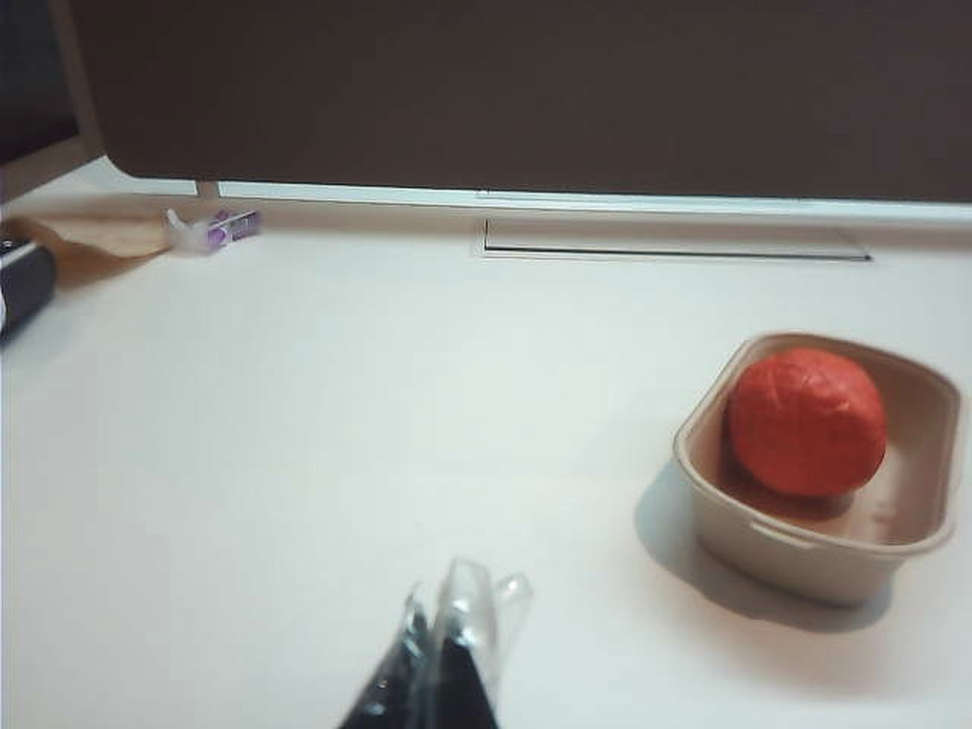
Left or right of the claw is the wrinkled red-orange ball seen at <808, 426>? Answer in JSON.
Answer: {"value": "right"}
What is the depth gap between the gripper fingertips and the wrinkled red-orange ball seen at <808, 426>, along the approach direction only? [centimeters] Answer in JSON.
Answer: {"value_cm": 20.3}
